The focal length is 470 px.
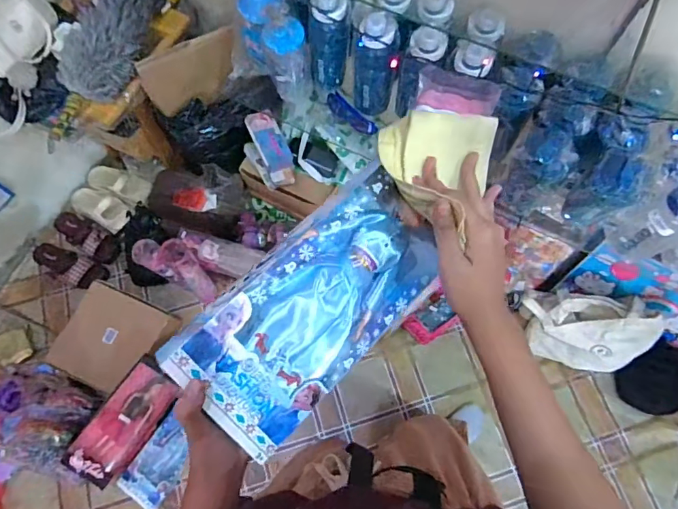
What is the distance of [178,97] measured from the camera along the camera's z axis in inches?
45.86

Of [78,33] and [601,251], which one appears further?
[601,251]

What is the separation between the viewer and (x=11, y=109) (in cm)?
105.7

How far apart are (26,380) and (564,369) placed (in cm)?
136.4

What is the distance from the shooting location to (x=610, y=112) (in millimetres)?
748

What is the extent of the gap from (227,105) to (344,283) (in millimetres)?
878

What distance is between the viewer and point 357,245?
447mm

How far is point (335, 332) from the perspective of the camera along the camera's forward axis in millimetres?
418

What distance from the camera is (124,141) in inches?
51.31

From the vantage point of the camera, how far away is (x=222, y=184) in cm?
114.7

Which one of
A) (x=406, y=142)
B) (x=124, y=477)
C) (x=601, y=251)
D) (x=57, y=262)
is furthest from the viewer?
(x=57, y=262)

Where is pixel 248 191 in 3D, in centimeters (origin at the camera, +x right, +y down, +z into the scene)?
(-28.0, -19.6, 146.0)

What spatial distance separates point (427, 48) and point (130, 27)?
2.297 ft

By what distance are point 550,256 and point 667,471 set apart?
0.652m

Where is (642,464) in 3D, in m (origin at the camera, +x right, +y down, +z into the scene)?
(0.812, 0.561, 1.255)

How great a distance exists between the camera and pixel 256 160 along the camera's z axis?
1.242 meters

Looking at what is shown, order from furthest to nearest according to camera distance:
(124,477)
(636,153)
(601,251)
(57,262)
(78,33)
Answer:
(57,262)
(124,477)
(601,251)
(78,33)
(636,153)

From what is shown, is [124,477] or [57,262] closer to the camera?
[124,477]

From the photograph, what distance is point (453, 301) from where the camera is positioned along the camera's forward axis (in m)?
0.396

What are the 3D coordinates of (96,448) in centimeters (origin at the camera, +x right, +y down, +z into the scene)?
(-63.0, 50.3, 121.9)

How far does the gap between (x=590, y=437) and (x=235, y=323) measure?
4.244 feet

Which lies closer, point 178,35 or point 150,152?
point 178,35

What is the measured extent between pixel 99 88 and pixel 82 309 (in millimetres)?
631
